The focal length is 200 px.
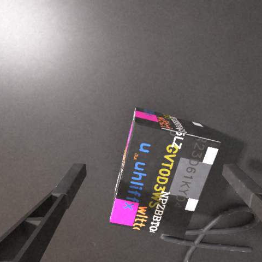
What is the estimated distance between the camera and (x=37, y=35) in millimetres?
141

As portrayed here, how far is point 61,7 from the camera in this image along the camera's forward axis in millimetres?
135

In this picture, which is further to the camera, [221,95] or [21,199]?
[21,199]

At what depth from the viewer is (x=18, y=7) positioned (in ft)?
0.446

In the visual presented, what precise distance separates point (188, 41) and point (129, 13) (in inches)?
1.77

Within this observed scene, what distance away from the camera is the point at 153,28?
0.136m

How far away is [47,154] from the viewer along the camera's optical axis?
16.7 cm

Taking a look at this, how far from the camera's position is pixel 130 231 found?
0.189 metres

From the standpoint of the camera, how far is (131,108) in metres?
0.153

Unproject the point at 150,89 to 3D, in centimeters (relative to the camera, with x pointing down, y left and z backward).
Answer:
(-3.1, -1.5, -14.8)

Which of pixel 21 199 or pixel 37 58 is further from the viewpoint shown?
pixel 21 199

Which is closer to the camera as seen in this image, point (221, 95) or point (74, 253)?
point (221, 95)

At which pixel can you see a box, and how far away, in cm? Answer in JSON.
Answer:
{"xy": [162, 173], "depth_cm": 11.7}

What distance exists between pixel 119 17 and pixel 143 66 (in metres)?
0.035

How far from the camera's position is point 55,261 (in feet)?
0.663

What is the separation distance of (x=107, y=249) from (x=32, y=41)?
19.1 centimetres

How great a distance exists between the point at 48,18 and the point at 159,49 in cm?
7.7

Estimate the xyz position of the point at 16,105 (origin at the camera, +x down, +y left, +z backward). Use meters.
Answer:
(-0.019, 0.085, -0.156)
